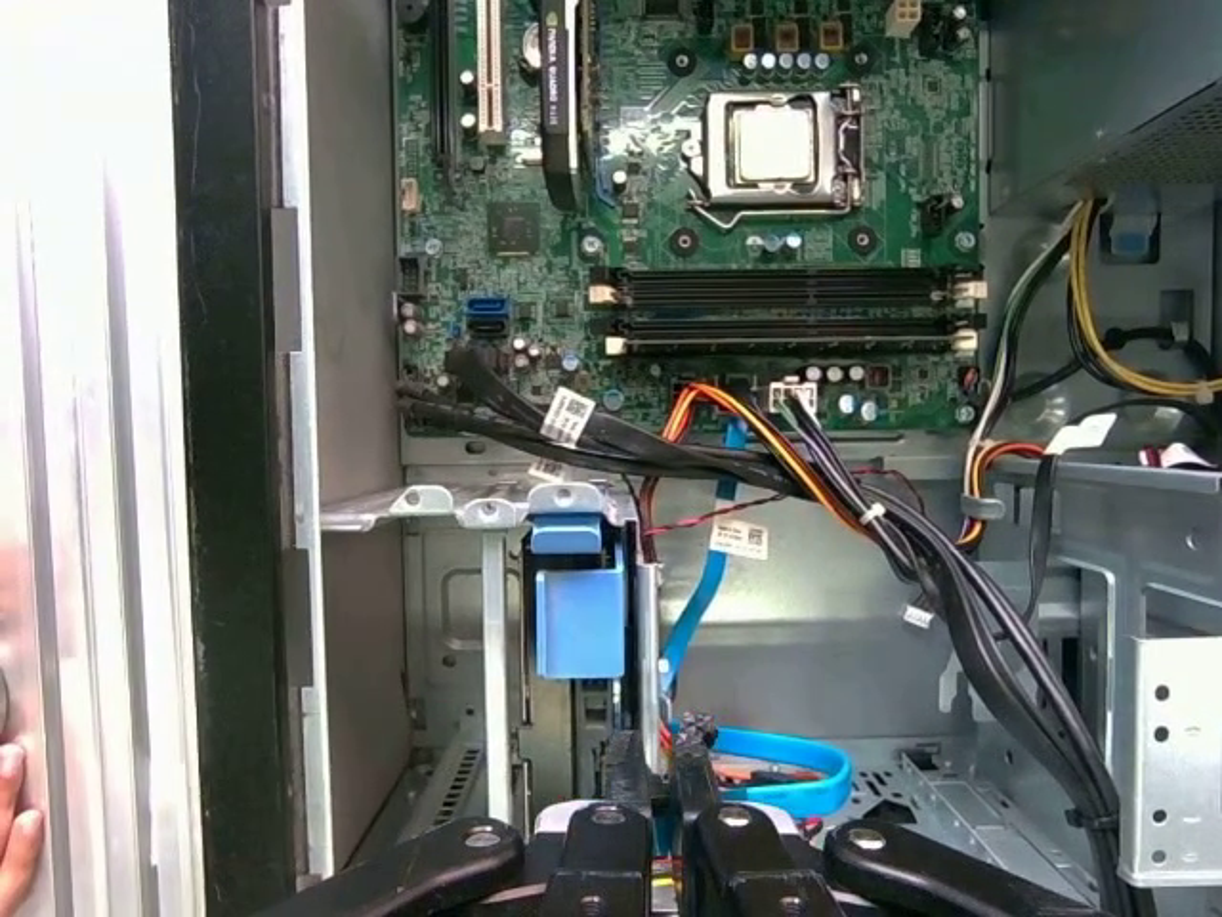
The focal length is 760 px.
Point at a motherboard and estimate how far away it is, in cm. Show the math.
Pixel: (659, 195)
Opposite edges: (400, 215), (978, 215)
Apparent size = 978 - 400 = 578 px
True size ≈ 24.3 cm
Depth = focal length × true size / apparent size = 760 × 24.3 / 578 = 32.0 cm
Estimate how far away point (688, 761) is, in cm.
14.4
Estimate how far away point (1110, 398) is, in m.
0.328
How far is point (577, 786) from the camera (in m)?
0.189
